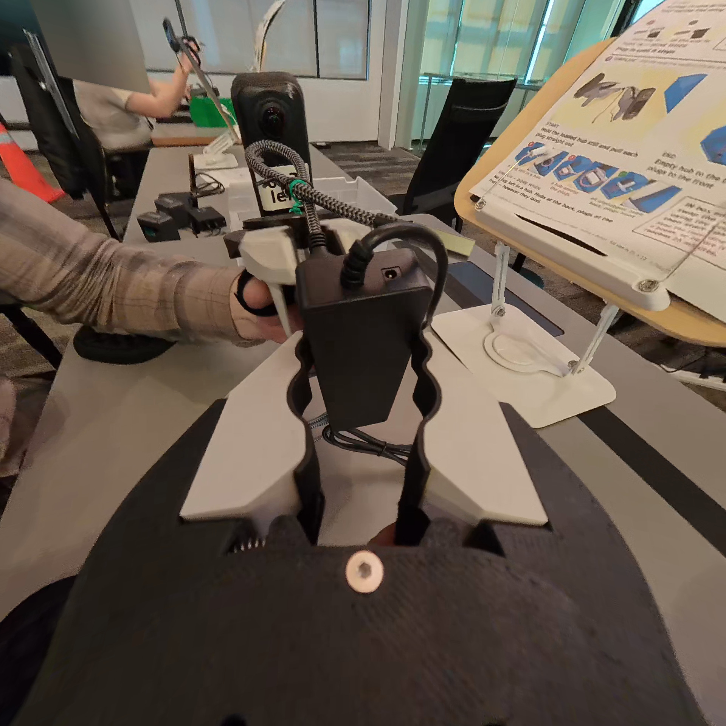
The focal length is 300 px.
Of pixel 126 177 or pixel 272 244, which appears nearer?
pixel 272 244

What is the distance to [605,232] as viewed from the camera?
0.876 feet

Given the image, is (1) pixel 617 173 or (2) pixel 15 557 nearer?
(2) pixel 15 557

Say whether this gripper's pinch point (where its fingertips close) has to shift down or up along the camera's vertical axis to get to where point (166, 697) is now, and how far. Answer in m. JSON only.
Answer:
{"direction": "down", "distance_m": 0.056}

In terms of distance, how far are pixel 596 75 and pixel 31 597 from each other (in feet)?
2.27

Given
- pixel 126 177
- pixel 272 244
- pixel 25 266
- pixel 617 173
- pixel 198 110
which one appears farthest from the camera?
pixel 126 177

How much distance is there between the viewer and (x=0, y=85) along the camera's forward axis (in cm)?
277.2

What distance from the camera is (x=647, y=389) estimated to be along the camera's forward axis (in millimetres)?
403

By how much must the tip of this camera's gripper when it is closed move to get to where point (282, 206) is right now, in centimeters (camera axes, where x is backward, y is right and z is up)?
(-9.0, -6.4, 11.0)

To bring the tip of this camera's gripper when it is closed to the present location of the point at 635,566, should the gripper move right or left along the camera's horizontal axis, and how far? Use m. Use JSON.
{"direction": "right", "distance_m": 0.048}

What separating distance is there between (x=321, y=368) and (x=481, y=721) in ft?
0.36

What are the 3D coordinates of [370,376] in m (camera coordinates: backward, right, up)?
(-0.146, 0.004, -0.007)

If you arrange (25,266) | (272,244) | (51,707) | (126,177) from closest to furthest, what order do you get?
(51,707) → (272,244) → (25,266) → (126,177)

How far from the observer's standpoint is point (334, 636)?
4.3cm

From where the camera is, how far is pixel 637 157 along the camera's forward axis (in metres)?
0.28

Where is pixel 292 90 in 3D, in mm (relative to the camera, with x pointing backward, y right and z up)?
(-192, -44, 172)

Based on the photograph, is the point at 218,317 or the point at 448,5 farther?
the point at 448,5

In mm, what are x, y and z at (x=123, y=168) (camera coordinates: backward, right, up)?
(-1799, -1417, 1147)

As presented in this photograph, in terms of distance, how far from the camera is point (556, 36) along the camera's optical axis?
15.916 feet

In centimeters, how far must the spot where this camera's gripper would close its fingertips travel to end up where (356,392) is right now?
3.0

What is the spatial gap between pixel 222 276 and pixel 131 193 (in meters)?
2.25

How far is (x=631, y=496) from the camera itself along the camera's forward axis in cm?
29.9

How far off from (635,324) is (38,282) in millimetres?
2396

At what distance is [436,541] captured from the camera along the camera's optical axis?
2.24 inches

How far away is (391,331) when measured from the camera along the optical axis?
122 millimetres

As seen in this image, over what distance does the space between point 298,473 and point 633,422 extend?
451mm

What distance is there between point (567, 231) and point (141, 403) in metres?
0.48
